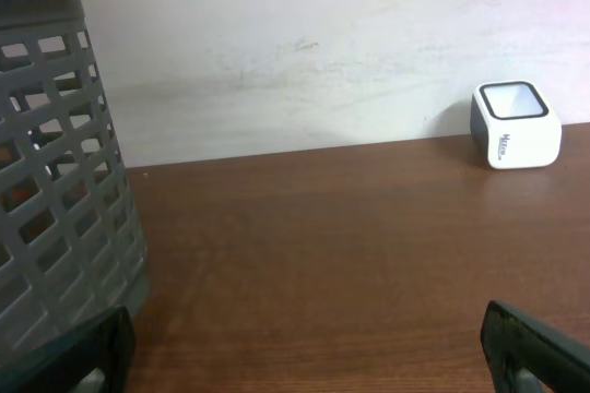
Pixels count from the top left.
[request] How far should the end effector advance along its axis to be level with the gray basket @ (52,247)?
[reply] Around 134 millimetres.
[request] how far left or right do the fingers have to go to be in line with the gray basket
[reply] Left by 179 millimetres.
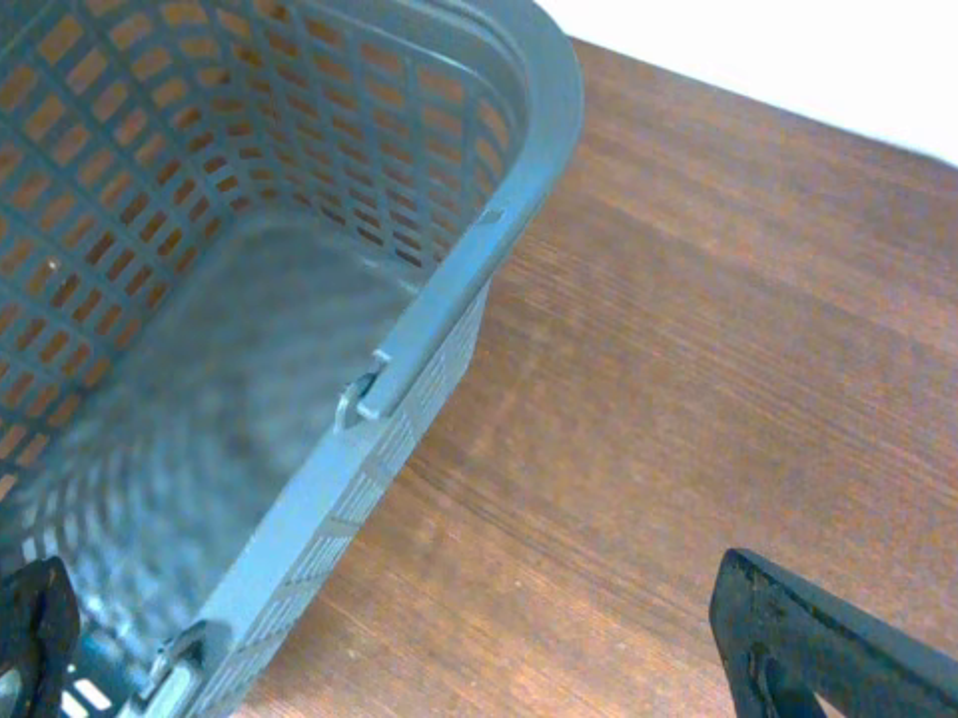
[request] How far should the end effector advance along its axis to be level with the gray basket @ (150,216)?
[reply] Around 389 millimetres.
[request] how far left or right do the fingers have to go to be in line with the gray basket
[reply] Left by 178 millimetres.
